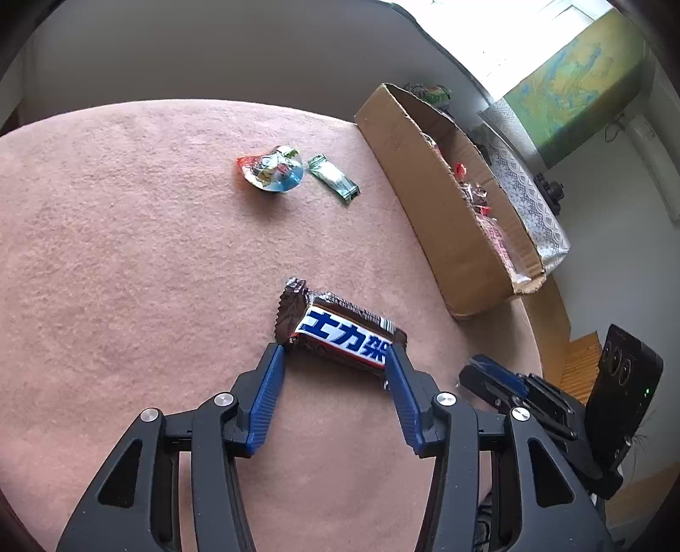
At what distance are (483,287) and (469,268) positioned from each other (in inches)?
0.72

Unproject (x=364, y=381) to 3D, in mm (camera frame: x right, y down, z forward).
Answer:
(16, 55, 138)

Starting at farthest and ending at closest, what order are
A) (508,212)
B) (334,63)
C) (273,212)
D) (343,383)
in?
(334,63)
(508,212)
(273,212)
(343,383)

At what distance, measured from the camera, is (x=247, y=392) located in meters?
0.081

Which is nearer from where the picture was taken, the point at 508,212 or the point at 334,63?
the point at 508,212

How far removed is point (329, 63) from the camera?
1.686 feet

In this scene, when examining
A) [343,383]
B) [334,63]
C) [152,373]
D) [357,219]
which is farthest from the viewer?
[334,63]

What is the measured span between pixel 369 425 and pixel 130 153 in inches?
8.85

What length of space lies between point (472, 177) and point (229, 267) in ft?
1.114

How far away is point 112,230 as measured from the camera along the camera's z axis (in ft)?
0.323

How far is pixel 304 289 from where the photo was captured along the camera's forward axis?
0.132 meters

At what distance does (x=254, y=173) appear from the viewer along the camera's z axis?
0.481 ft

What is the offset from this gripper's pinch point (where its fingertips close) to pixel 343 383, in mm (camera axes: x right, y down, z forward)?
(5, 19, 1)

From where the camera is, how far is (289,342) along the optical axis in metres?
0.119

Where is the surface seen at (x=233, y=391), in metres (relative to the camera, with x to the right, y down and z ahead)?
(-0.036, 0.039, 0.082)

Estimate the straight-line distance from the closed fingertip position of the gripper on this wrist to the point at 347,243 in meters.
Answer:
0.078

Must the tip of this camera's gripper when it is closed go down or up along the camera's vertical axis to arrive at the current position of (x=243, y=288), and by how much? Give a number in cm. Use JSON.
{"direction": "up", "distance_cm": 3.1}

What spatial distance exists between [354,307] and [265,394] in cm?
6.6

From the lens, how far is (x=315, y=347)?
0.396 ft

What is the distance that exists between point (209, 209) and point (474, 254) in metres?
0.182

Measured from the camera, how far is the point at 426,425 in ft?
0.229

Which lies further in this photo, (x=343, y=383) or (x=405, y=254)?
(x=405, y=254)

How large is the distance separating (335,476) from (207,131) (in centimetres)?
23.7

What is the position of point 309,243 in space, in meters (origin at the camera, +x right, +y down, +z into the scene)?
(-0.016, -0.024, 0.161)

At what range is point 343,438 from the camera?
11.7cm

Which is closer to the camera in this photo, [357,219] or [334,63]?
[357,219]

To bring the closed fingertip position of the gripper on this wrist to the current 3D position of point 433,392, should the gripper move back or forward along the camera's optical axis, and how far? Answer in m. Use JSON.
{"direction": "back", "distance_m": 0.048}
